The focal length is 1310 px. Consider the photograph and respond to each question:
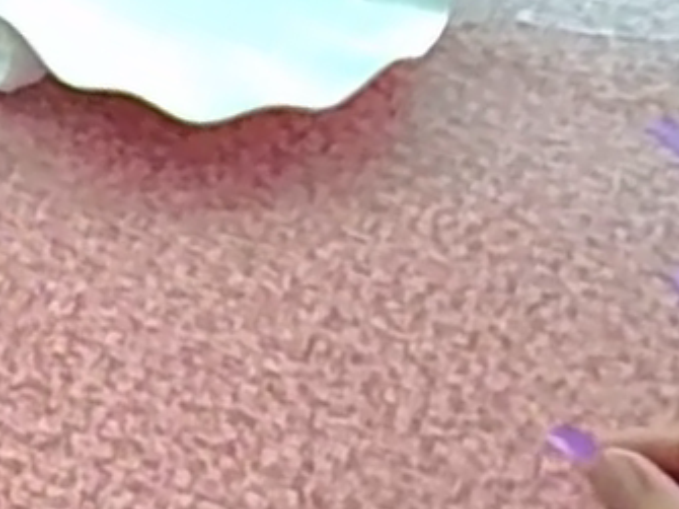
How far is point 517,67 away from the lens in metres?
0.519

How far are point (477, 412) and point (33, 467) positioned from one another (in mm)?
143

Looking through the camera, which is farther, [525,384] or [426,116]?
[426,116]

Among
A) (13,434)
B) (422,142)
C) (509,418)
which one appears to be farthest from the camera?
(422,142)

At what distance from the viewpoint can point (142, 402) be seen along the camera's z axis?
417 mm

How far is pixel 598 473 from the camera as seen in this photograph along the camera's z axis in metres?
0.398

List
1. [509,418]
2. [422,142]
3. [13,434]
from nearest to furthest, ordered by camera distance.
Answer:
[13,434] → [509,418] → [422,142]

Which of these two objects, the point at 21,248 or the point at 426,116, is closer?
the point at 21,248

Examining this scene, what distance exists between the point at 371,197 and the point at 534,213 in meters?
0.057

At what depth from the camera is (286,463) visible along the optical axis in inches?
16.40

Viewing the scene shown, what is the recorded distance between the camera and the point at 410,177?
48.4cm

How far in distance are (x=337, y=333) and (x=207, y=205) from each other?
64mm

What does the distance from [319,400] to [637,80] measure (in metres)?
0.190

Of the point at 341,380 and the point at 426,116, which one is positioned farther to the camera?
the point at 426,116

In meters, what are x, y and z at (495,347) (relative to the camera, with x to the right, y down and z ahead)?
(0.049, 0.030, 0.454)

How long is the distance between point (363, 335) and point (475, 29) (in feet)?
0.476

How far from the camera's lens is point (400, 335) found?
1.473ft

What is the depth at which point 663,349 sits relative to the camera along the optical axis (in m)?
0.467

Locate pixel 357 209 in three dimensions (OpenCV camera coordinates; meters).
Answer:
(0.006, -0.016, 0.472)

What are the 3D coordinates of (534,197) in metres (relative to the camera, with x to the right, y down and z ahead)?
(0.067, -0.021, 0.489)

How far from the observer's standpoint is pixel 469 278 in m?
0.466

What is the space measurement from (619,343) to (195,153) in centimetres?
15.5

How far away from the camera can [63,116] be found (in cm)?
46.4
